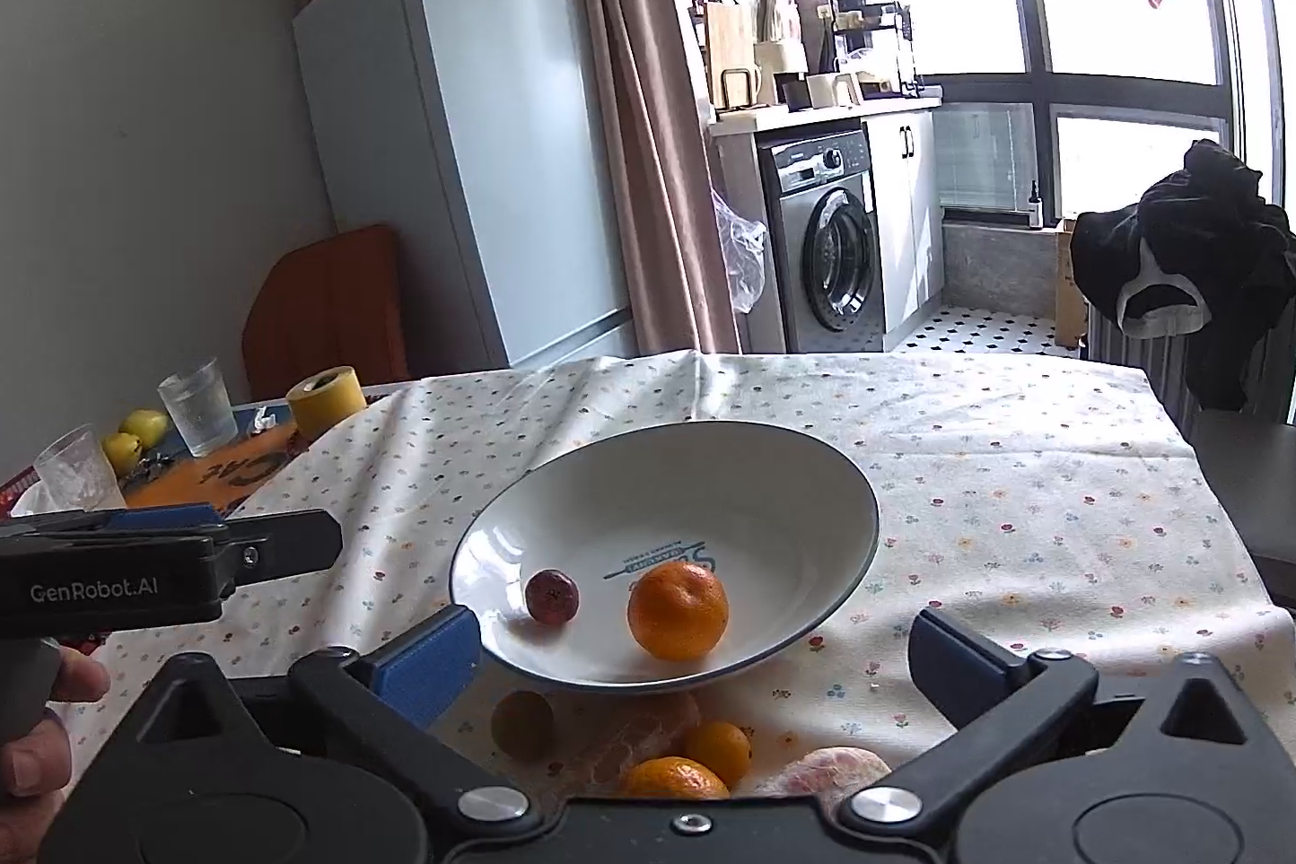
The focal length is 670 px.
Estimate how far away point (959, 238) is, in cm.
260.7
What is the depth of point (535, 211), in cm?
114.2
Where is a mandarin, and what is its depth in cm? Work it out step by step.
Location: (678, 609)
Edges: (626, 611), (729, 611)
Apparent span = 729 - 626 = 103 px
True span ~ 4.3 cm
Depth = focal length * true span / apparent span = 670 * 4.3 / 103 = 28.0 cm
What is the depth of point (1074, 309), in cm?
213.0
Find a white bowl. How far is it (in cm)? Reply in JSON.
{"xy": [817, 486], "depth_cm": 34.5}
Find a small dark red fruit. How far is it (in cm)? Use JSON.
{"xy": [552, 596], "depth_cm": 30.6}
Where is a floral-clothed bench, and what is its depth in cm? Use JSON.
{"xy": [1032, 504], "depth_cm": 33.7}
